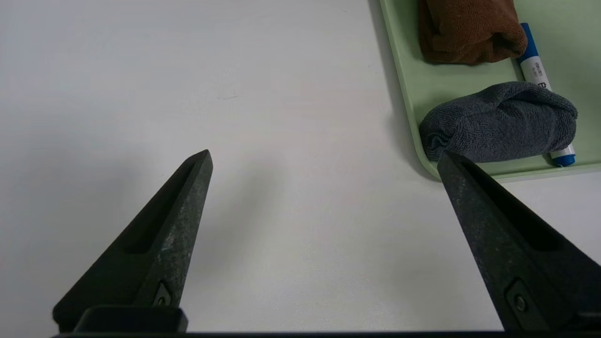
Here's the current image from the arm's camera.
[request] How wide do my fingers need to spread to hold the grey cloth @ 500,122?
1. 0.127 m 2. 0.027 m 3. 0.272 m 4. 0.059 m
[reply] 4
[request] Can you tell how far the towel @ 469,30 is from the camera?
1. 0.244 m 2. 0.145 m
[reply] 1
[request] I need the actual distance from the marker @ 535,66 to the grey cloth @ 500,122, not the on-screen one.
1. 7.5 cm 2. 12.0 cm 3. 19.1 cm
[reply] 2
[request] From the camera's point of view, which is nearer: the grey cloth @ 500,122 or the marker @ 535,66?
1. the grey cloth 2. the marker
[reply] 1
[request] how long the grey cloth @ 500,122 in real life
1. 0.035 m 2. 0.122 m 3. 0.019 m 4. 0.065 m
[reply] 2
